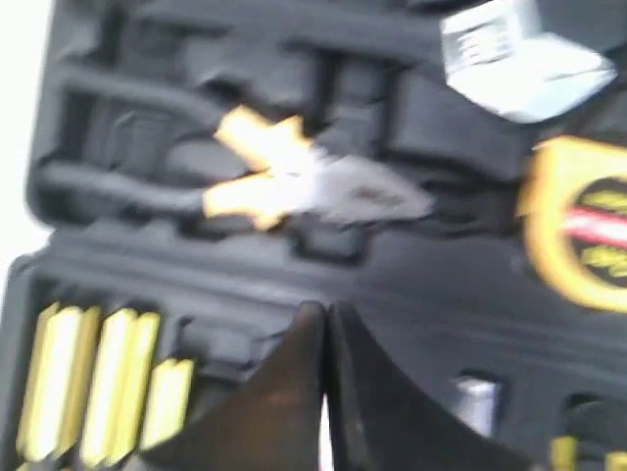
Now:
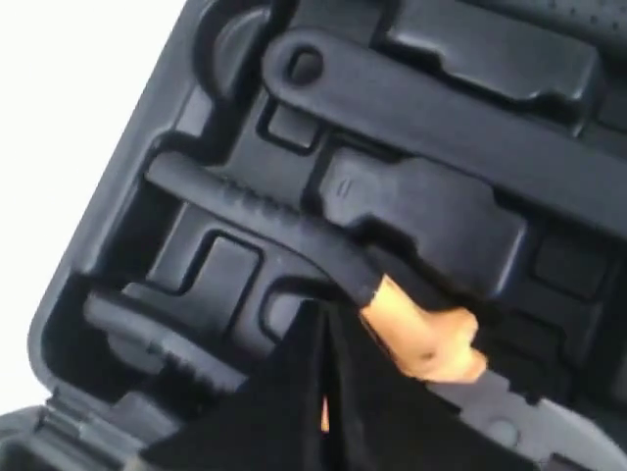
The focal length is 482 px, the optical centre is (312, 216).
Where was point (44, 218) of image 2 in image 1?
[16, 142]
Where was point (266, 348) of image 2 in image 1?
[188, 180]
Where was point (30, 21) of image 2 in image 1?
out of view
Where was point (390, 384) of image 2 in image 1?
on the gripper
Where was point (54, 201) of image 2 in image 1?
[20, 129]
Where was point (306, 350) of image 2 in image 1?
on the gripper
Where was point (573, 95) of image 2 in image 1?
out of view
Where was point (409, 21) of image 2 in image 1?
out of view
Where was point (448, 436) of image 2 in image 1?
on the gripper
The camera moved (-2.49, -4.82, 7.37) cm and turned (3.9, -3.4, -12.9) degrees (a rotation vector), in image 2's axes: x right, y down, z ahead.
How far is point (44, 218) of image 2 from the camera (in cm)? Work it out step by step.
Match in image 1: (16, 142)
Lens distortion: small
Without the rotation = (16, 142) rotated by (-3.9, 3.4, 12.9) degrees = (76, 119)
Parallax in y = 119 - 218 = -99 px
Pixels from centre = 119 - 216 = -97 px
Depth = (focal length · move down - pixels from centre · move ahead) / parallax = (482 · (-4.82) - (-97) · 7.37) / (-99) = (-2323.24 - (-714.89)) / (-99) = -1608.35 / (-99) = 16.2 cm
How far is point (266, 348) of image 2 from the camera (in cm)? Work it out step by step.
Match in image 1: (188, 180)
Lens distortion: small
Without the rotation = (188, 180) rotated by (-3.9, 3.4, 12.9) degrees = (226, 190)
Parallax in y = 190 - 348 = -158 px
Pixels from centre = 190 - 216 = -26 px
Depth = (focal length · move down - pixels from centre · move ahead) / parallax = (482 · (-4.82) - (-26) · 7.37) / (-158) = (-2323.24 - (-191.62)) / (-158) = -2131.62 / (-158) = 13.5 cm
